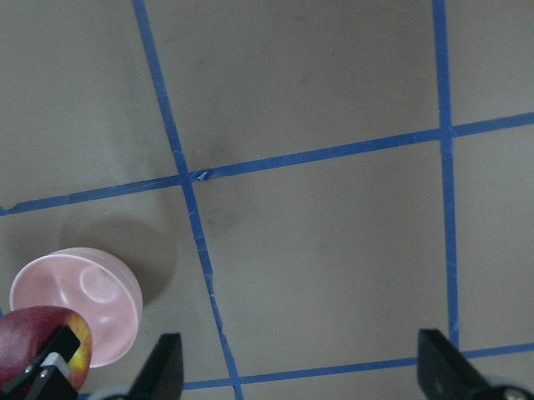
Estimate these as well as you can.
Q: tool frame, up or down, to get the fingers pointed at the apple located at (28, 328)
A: down
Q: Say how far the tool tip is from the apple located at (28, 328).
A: 0.240 m
